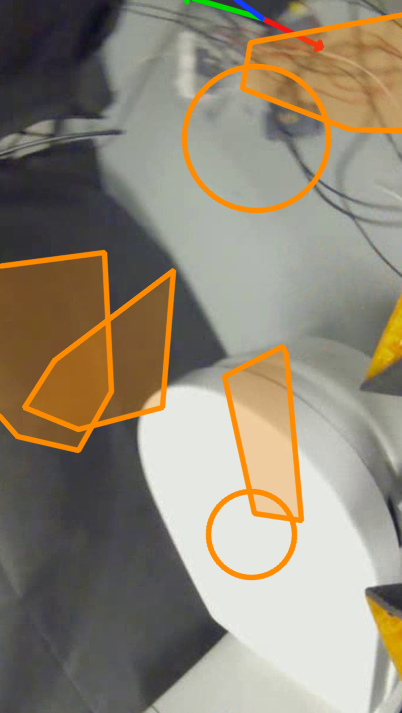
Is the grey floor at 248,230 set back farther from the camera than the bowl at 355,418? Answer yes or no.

yes

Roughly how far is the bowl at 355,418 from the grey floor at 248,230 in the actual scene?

60.7 cm

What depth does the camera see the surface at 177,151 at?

87.0 cm

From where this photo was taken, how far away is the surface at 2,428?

65.2 cm

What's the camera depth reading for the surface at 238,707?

37.8 cm

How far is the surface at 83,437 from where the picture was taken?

72.0 cm

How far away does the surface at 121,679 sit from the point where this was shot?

56.5 cm

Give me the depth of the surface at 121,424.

76.4 cm

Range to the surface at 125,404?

78.3 cm

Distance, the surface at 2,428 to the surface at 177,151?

75.7 cm

